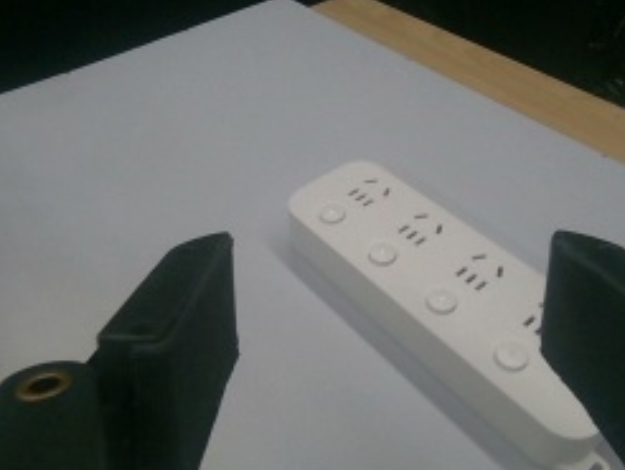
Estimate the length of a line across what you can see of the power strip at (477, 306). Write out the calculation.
Real size ≈ 7.3 cm
Opposite edges: (426, 364), (519, 260)
Size in the image = √((519 - 426)² + (364 - 260)²) = 140 px
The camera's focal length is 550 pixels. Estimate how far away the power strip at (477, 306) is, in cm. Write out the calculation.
Distance from the camera = focal length · real size / size in the image = 550 · 7.3 / 140 = 28.7 cm
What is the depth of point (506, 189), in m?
0.375
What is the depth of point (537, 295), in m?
0.269
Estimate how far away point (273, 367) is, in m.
0.283
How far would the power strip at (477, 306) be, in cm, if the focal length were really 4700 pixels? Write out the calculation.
Distance from the camera = focal length · real size / size in the image = 4700 · 7.3 / 140 = 245.1 cm
